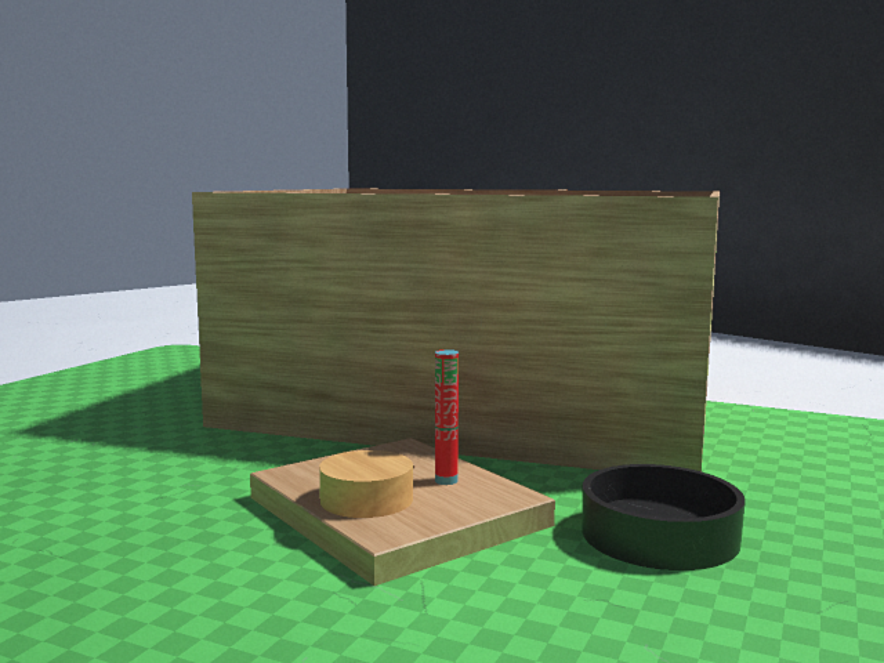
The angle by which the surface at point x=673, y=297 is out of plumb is 0 degrees.
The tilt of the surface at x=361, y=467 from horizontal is 0 degrees.
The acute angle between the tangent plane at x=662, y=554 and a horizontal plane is 89 degrees.
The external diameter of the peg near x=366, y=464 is 3.1 centimetres.
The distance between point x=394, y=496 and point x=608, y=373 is 10.8 centimetres.
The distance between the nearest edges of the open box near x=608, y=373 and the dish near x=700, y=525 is 3.2 centimetres.
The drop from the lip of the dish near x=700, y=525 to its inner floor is 1.2 centimetres.
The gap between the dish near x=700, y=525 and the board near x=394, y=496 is 0.9 centimetres.
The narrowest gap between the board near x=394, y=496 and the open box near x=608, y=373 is 1.2 centimetres.
